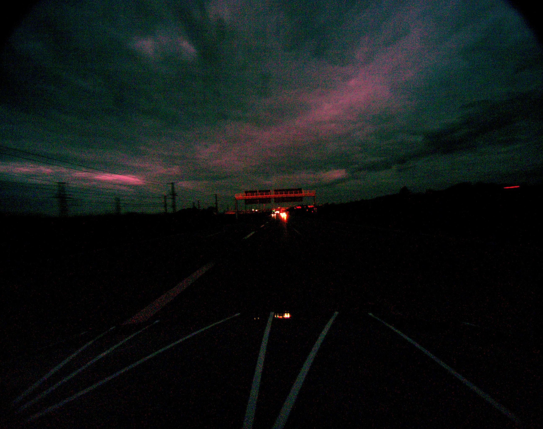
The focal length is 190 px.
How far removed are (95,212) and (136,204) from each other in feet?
146

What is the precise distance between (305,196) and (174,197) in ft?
131

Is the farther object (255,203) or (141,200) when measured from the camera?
(255,203)

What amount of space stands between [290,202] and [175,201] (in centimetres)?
3514

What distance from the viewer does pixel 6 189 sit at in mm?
22899

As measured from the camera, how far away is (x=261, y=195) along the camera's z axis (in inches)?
2331

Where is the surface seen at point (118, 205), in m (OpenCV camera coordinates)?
(-43.37, -3.05, 53.63)

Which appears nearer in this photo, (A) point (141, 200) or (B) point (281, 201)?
(A) point (141, 200)

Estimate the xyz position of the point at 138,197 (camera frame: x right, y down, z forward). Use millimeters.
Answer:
(-29678, -4268, 42378)

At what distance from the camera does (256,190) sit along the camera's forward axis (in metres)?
60.5

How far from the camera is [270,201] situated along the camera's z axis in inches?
2257

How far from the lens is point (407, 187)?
2799 inches

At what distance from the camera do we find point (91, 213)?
1612 centimetres

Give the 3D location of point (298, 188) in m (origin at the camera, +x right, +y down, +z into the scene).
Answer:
(8.08, -8.89, 60.26)

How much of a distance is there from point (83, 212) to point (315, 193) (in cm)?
5194

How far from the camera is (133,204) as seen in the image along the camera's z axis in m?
53.8

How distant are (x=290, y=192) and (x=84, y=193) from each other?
1832 inches

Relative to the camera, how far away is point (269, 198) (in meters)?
60.6

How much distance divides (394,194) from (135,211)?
86907 millimetres

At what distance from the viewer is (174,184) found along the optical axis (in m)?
57.8
